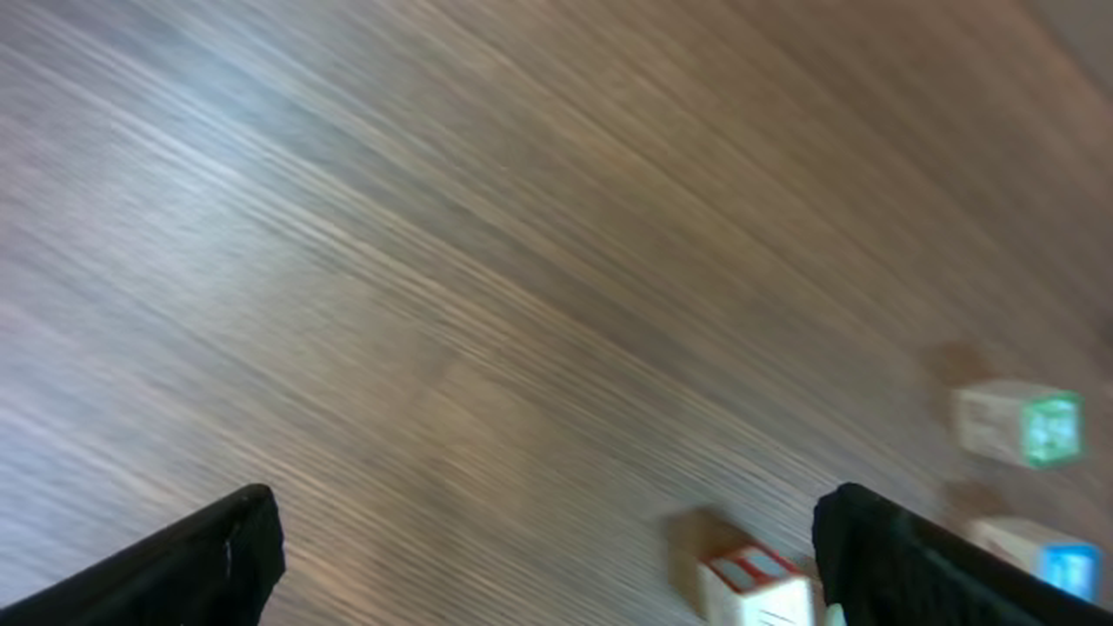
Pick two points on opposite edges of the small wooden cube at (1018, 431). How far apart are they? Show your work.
Physical size ≈ 3.7 cm
Edges: (1018, 381), (1018, 463)
Apparent size = 463 - 381 = 82 px
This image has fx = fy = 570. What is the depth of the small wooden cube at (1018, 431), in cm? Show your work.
Depth = focal length · physical size / apparent size = 570 · 3.7 / 82 = 25.7 cm
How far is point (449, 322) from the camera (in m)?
0.205
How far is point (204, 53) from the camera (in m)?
0.182
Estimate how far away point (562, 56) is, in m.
0.211
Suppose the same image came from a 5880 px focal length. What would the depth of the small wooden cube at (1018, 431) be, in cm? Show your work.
Depth = focal length · physical size / apparent size = 5880 · 3.7 / 82 = 265.3 cm
